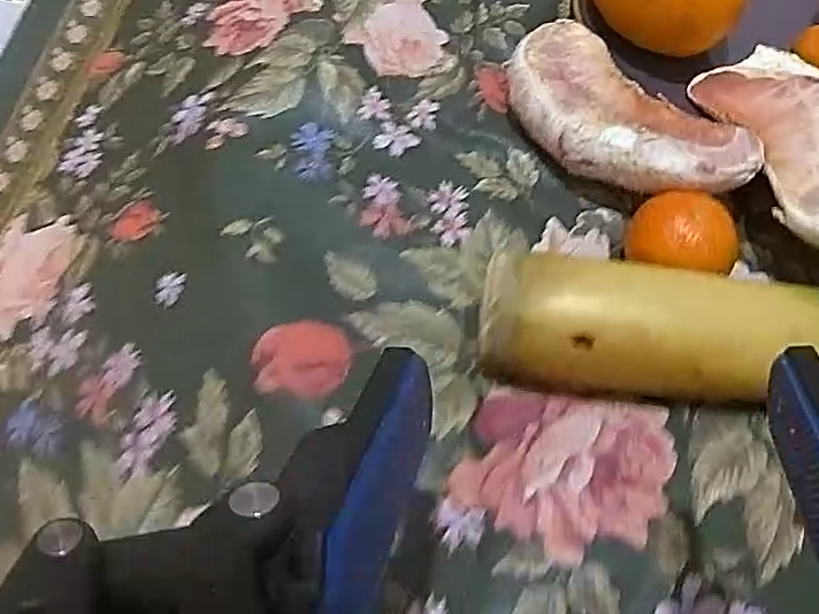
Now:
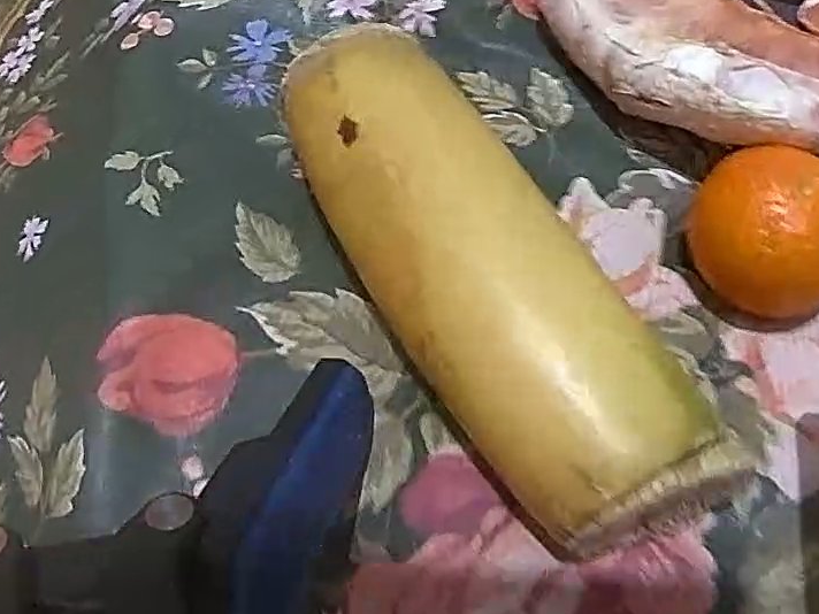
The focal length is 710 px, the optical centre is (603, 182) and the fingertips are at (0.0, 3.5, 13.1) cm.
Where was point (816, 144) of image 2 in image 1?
[701, 188]
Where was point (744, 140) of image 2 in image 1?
[654, 188]
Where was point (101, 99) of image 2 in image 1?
[198, 186]
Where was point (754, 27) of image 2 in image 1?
[656, 114]
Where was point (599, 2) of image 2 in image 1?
[553, 99]
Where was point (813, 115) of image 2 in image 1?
[697, 170]
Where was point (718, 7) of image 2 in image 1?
[632, 101]
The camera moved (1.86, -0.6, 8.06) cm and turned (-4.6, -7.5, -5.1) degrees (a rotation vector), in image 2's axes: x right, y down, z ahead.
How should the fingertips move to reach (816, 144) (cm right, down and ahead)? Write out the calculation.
Match in image 1: (701, 188)
Lens distortion: too large to triangulate
Depth ≈ 14.8 cm
Right of the camera ≈ 4.6 cm
Down from the camera ≈ -0.8 cm
From the fingertips = (right, down, depth) - fingertips = (4.6, -0.8, 14.8) - (0.0, 3.5, 13.1) = (4.6, -4.3, 1.7) cm
Between the fingers? no
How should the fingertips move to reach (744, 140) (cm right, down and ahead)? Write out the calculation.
Match in image 1: (654, 188)
Lens distortion: small
Without the rotation = (654, 188) rotated by (4.6, 7.5, 5.1) degrees = (751, 139)
Disparity in x = 751 - 744 = 7 px, too small to triangulate
Depth ≈ 15.0 cm
Right of the camera = (x - centre x) × depth / focal length = (744 - 603) × 15.0 / 710 = 3.0 cm
Down from the camera = (y - centre y) × depth / focal length = (140 - 182) × 15.0 / 710 = -0.9 cm
From the fingertips = (right, down, depth) - fingertips = (3.0, -0.9, 15.0) - (0.0, 3.5, 13.1) = (3.0, -4.4, 1.9) cm
Between the fingers? no
